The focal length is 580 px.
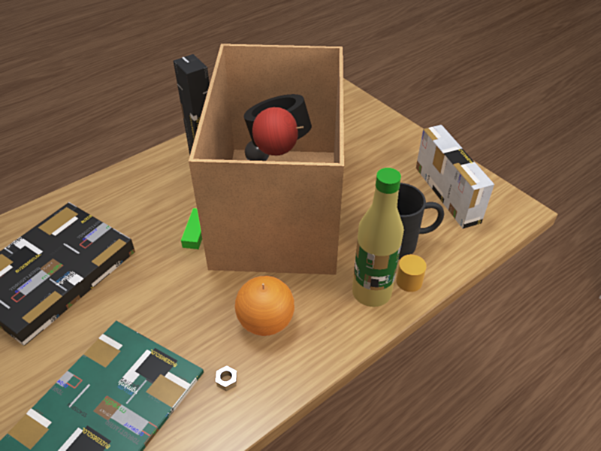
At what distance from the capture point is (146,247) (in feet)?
3.079

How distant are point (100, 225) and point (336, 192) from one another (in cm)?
40.2

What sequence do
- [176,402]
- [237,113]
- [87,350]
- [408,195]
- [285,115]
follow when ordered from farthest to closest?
1. [237,113]
2. [408,195]
3. [285,115]
4. [87,350]
5. [176,402]

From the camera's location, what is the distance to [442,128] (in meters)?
1.012

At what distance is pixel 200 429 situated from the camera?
727 millimetres

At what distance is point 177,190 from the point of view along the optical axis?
1.033 meters

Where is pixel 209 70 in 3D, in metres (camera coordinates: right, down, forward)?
(-0.426, -0.724, 2.709)

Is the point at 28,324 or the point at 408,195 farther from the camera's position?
the point at 408,195

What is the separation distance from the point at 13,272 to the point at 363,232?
520 mm

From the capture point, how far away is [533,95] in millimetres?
2570

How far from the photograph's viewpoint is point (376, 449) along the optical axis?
1468 mm

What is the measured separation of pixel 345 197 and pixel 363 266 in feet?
0.792

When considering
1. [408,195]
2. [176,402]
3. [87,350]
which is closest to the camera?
[176,402]

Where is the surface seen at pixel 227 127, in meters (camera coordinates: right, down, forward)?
(-0.128, -0.172, 1.016)

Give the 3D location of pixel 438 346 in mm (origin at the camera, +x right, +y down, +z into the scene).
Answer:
(399, 351, 1677)

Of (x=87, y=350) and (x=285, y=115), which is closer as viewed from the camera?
(x=87, y=350)

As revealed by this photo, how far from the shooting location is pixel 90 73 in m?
2.689

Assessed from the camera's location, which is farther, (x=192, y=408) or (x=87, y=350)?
(x=87, y=350)

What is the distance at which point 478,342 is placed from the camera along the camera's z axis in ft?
5.537

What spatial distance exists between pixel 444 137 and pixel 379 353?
39.9 centimetres

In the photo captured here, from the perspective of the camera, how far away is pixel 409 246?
0.907 meters

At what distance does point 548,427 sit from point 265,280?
3.583 ft

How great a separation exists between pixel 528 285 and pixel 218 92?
1.313 m
